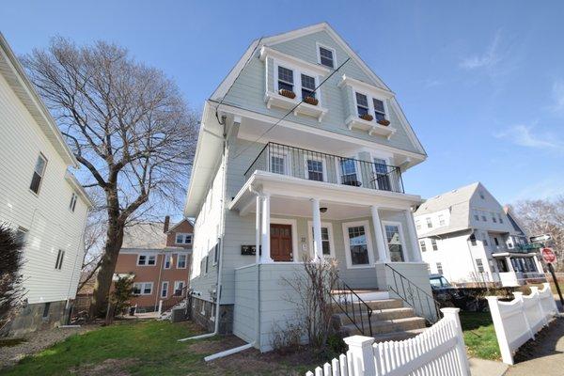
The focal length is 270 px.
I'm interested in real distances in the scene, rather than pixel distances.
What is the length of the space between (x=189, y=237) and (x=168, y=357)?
95.9 ft

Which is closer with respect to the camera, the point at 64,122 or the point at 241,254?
the point at 241,254

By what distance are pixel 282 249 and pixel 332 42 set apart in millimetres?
10504

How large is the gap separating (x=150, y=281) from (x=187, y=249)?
510 centimetres

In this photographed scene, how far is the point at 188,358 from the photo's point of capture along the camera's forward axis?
604cm

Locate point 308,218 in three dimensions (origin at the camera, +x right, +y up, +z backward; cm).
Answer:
(105, -120, -1048)

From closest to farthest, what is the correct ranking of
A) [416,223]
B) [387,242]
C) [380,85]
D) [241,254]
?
1. [241,254]
2. [387,242]
3. [380,85]
4. [416,223]

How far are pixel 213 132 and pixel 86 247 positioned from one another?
26.0 metres

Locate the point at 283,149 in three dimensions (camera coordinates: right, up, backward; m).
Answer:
(0.06, 1.53, -10.71)

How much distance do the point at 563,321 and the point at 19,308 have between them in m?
15.9

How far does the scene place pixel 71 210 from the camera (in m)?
15.2

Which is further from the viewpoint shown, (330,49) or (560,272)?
(560,272)

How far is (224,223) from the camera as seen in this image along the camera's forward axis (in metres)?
9.05

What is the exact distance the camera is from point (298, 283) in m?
6.89

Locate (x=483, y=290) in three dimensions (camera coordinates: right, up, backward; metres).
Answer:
(10.77, -5.50, -14.26)

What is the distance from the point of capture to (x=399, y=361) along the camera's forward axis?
3.09m

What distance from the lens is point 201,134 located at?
34.4 ft

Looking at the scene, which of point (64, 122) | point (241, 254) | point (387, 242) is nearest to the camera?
point (241, 254)

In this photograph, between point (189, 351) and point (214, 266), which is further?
point (214, 266)

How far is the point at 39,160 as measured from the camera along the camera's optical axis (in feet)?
36.2

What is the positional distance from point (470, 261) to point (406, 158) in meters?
22.3

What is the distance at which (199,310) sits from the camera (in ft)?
38.2

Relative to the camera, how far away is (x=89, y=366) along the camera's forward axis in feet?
19.4
